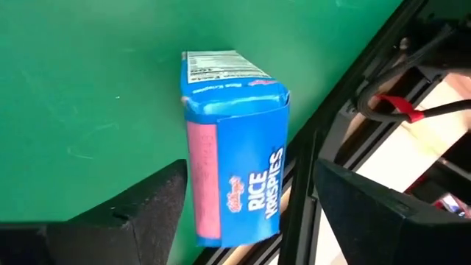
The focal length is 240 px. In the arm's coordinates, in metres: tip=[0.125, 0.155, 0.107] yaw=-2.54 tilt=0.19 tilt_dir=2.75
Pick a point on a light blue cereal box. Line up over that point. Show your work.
Light blue cereal box: pixel (235, 154)
Where the gripper would land: (256, 172)
Offset right in the picture ~ -0.010 m
Offset up in the picture ~ 0.013 m
Picture right, in the arm's axes = (cos(yaw), sin(yaw)) = (cos(-2.54), sin(-2.54)) = (-0.824, -0.566)
Picture up, in the arm's axes = (-sin(yaw), cos(yaw)) = (0.566, -0.824)
Move = offset right * picture right + offset up * picture up = -0.010 * (-0.824, -0.566) + 0.013 * (0.566, -0.824) = (0.016, -0.005) m
Target = tip + move = (0.125, 0.155) + (0.016, -0.005) = (0.141, 0.150) m
Length of the move = sqrt(0.016**2 + (-0.005)**2) = 0.017 m
Already lined up (within 0.02 m)? 0.017 < 0.02, so yes
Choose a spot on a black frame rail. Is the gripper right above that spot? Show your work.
Black frame rail: pixel (346, 110)
Where the gripper would land: (256, 172)
Offset right in the picture ~ 0.103 m
Offset up in the picture ~ -0.020 m, ignoring height (the point only appears above the landing spot because of the viewpoint)
Picture right, in the arm's axes = (cos(yaw), sin(yaw)) = (cos(-2.54), sin(-2.54)) = (-0.824, -0.566)
Picture up, in the arm's axes = (-sin(yaw), cos(yaw)) = (0.566, -0.824)
Move = offset right * picture right + offset up * picture up = 0.103 * (-0.824, -0.566) + (-0.020) * (0.566, -0.824) = (-0.096, -0.042) m
Target = tip + move = (0.125, 0.155) + (-0.096, -0.042) = (0.029, 0.113) m
Length of the move = sqrt((-0.096)**2 + (-0.042)**2) = 0.105 m
Lined up (within 0.02 m)? 0.105 >= 0.02, so no
